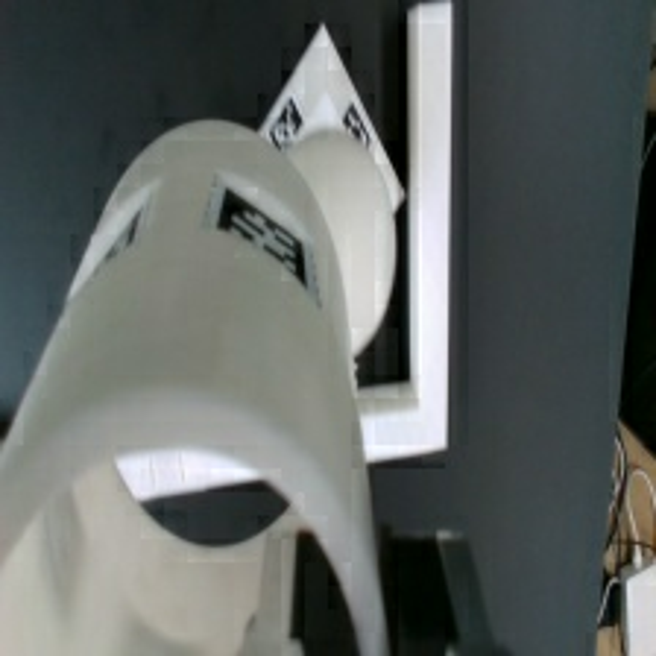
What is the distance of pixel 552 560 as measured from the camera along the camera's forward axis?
15.24 inches

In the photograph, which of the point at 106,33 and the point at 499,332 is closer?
the point at 106,33

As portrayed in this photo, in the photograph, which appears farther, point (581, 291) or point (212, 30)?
point (581, 291)

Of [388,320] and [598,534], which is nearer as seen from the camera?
[388,320]

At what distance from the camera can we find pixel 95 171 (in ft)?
1.030

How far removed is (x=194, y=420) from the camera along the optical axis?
2.37 inches

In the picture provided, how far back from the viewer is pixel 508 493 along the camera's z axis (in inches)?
14.75

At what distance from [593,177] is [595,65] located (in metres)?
0.044

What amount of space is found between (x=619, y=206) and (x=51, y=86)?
1.312 feet

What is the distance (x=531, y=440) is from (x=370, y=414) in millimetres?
139

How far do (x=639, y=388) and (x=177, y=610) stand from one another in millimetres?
1177

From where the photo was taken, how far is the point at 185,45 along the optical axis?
12.01 inches

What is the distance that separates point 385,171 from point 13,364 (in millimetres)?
275

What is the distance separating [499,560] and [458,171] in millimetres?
186

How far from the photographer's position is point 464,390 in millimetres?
358

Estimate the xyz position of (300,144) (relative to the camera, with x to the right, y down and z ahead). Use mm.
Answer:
(-14, -43, 200)

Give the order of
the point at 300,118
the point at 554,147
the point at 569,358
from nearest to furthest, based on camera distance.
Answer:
the point at 300,118 → the point at 554,147 → the point at 569,358

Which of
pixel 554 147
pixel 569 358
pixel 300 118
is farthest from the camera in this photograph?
pixel 569 358

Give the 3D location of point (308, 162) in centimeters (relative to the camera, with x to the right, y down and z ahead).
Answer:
(-1.0, -3.8, 19.4)

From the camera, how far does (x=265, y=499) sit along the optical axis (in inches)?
14.26

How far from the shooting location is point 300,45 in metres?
0.310

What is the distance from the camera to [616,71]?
0.327 meters

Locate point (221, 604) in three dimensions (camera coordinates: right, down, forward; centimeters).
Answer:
(-2.8, 4.0, 11.8)
